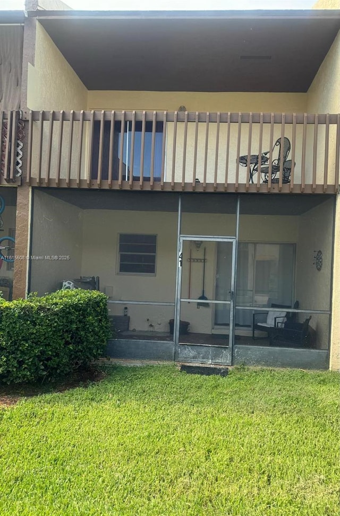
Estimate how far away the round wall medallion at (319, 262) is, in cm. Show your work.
Edge pixels: (318, 250), (319, 271)
Physical size ≈ 38.3 cm
Size in pixels = sqrt((319 - 318)^2 + (271 - 250)^2) = 21 px
Focal length ≈ 360 px
Depth = focal length * physical size / size in pixels = 360 * 38.3 / 21 = 656.6 cm
